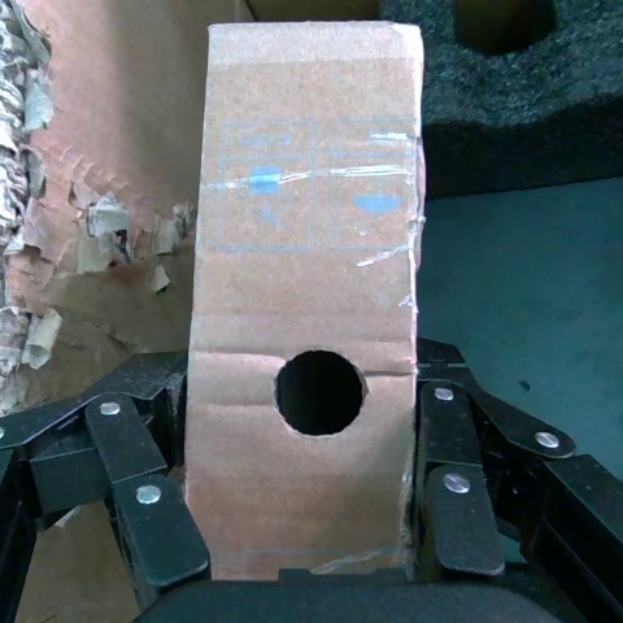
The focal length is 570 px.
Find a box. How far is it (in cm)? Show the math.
Location: (304, 317)
Edges: (195, 296), (414, 304)
Apparent span = √((414 - 195)² + (304 - 296)²) = 219 px
Actual span ≈ 5.1 cm
Distance = focal length × actual span / apparent span = 570 × 5.1 / 219 = 13.3 cm
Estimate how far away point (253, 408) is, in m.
0.131
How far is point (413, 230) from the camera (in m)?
0.131
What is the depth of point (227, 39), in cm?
14.1
